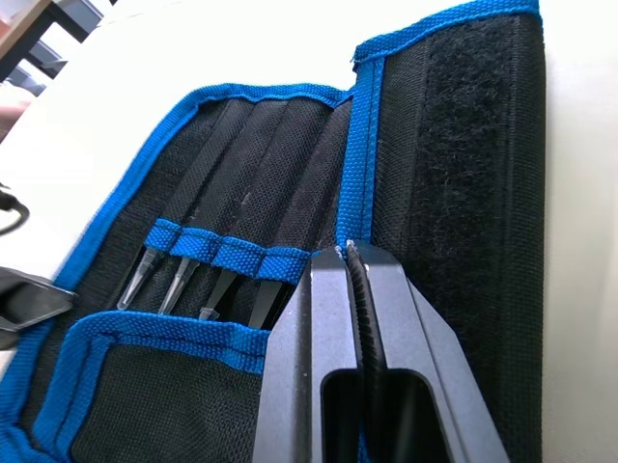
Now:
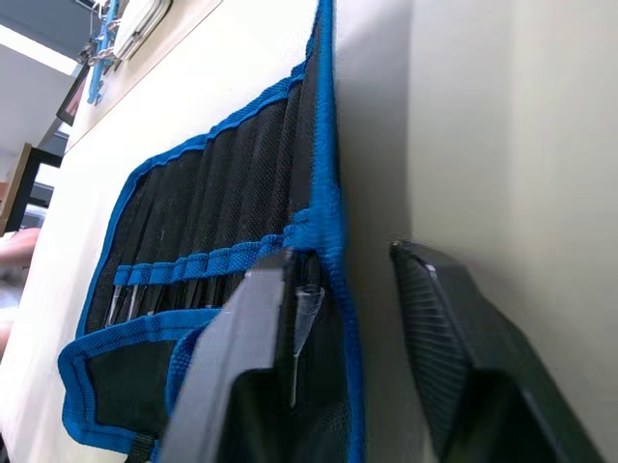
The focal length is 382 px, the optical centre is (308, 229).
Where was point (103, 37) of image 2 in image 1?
out of view
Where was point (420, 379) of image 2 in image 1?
on the gripper
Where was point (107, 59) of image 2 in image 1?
out of view
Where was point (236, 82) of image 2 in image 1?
hidden
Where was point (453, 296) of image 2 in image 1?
on the gripper
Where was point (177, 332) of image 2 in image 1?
hidden
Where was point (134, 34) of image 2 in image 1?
out of view
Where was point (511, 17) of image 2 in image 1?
out of view
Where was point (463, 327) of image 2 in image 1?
on the gripper
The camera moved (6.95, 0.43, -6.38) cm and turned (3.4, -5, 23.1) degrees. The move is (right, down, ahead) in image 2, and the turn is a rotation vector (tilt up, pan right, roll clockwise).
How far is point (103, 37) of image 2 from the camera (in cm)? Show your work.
Same point in image 1: out of view, so can't triangulate
Estimated depth ~ 49.4 cm
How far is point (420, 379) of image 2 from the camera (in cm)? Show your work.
Same point in image 1: it moves with the camera, so can't triangulate
Estimated depth ~ 7.9 cm
